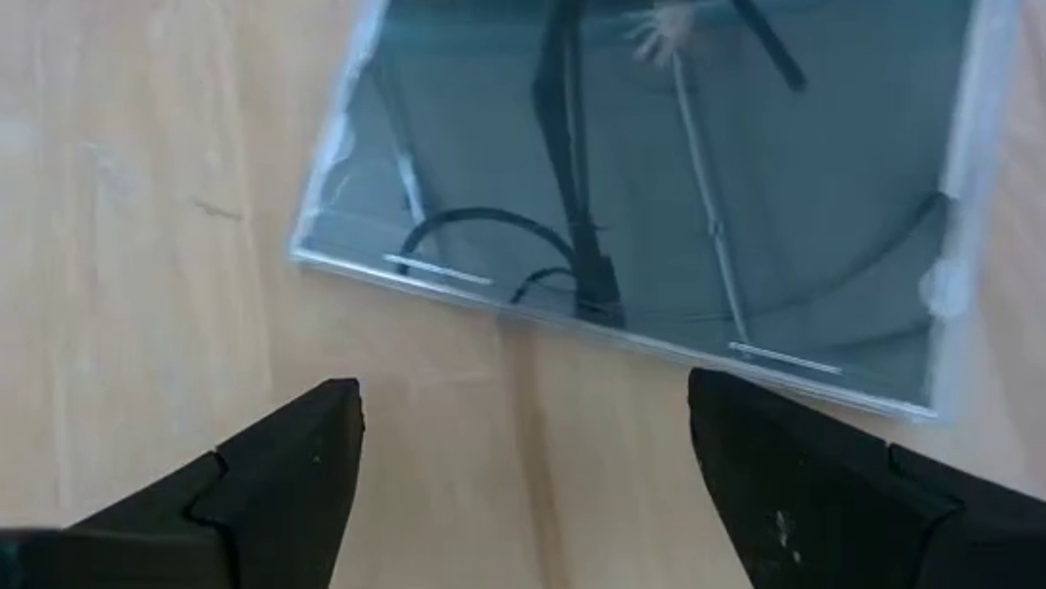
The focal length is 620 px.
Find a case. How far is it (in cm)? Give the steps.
Pixel: (670, 140)
Opposite edges: (350, 48), (989, 179)
Size in pixels = √((989 - 350)² + (179 - 48)²) = 652 px
True size ≈ 14.5 cm
Distance from the camera = focal length × true size / size in pixels = 620 × 14.5 / 652 = 13.8 cm
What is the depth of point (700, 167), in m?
0.132
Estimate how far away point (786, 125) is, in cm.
13.4
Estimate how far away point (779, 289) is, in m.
0.128
